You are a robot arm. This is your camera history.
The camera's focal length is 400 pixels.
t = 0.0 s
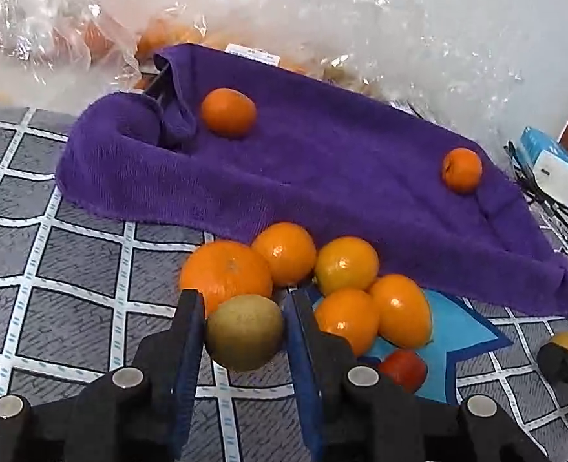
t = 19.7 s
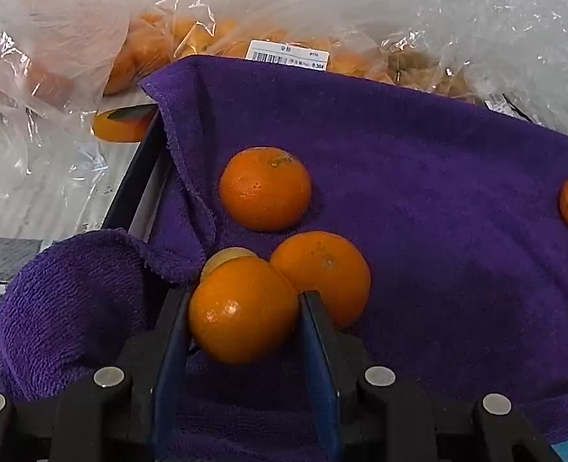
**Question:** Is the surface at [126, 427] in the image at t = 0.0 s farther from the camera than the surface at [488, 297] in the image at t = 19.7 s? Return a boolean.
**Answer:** False

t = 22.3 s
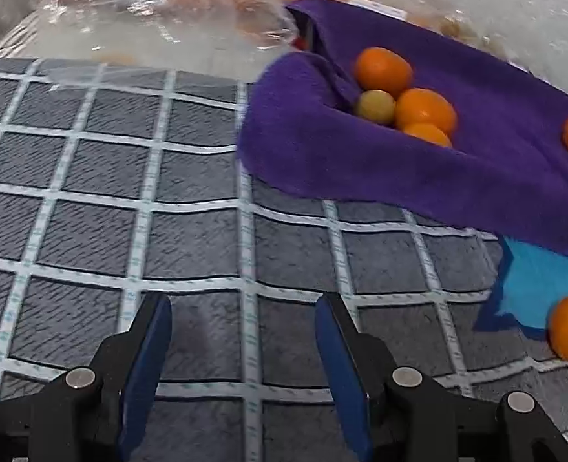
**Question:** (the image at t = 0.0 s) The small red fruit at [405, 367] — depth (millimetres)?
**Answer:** 163 millimetres

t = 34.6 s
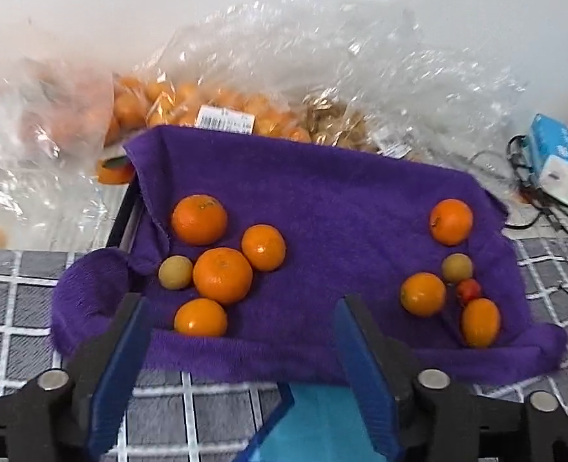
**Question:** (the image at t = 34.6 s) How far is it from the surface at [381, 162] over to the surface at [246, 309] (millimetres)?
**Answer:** 195 millimetres

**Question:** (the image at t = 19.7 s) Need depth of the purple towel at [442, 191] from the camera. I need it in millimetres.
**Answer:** 225 millimetres

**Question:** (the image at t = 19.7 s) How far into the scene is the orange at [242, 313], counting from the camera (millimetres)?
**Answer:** 104 millimetres

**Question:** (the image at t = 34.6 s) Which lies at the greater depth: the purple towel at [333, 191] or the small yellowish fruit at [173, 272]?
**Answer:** The purple towel

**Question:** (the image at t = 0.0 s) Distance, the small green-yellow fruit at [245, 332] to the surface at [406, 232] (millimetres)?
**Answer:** 136 millimetres

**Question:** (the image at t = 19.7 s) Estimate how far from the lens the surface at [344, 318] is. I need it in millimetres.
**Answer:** 140 millimetres

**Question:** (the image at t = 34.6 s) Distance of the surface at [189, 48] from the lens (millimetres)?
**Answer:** 356 millimetres

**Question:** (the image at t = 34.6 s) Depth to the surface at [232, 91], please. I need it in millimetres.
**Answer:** 384 millimetres

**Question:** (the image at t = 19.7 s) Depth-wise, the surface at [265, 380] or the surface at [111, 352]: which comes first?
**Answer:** The surface at [111, 352]

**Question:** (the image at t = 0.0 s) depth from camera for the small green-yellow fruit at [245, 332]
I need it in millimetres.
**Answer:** 107 millimetres

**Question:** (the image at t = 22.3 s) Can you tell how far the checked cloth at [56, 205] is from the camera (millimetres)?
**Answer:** 146 millimetres

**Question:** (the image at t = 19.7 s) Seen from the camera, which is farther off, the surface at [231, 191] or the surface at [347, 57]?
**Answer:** The surface at [347, 57]

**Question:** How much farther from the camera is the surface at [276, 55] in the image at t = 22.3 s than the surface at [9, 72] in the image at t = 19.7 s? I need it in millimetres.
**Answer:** 62 millimetres

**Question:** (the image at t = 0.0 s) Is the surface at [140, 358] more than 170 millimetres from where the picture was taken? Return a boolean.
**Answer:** False

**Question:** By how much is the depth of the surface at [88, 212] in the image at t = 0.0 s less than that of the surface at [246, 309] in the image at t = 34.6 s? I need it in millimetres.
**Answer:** 84 millimetres

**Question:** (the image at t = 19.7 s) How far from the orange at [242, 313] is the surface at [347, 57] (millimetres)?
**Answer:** 227 millimetres

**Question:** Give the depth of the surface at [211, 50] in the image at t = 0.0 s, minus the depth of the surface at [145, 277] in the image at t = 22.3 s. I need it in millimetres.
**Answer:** 197 millimetres

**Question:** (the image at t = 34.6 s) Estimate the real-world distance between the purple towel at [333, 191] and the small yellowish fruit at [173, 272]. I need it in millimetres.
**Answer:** 177 millimetres

